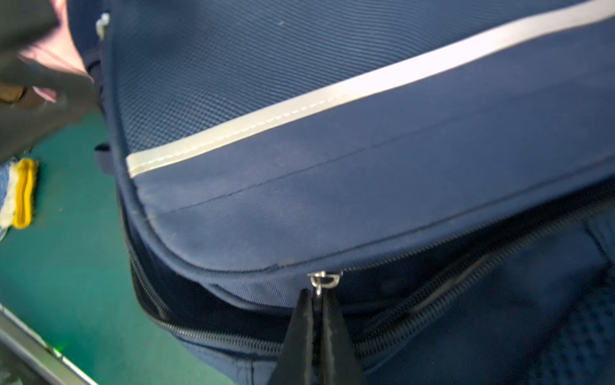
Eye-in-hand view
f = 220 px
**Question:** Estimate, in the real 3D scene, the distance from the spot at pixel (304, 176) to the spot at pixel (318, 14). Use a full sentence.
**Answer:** The segment joining the spot at pixel (304, 176) and the spot at pixel (318, 14) has a length of 6.7 cm.

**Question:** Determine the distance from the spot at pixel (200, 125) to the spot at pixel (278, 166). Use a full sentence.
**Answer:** The spot at pixel (278, 166) lies at a distance from the spot at pixel (200, 125) of about 3.7 cm.

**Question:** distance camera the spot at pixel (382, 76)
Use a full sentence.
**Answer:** The estimated depth of the spot at pixel (382, 76) from the camera is 8.7 cm.

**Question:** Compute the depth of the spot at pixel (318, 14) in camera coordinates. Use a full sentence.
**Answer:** The image puts the spot at pixel (318, 14) at a depth of 9.4 cm.

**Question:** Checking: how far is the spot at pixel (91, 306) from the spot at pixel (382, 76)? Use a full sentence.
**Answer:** Going straight from the spot at pixel (91, 306) to the spot at pixel (382, 76) covers 32.8 cm.

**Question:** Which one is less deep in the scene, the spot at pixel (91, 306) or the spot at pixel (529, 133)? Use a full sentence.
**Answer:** Comparing how far the spot at pixel (91, 306) and the spot at pixel (529, 133) are from the camera, the nearer is the spot at pixel (529, 133).

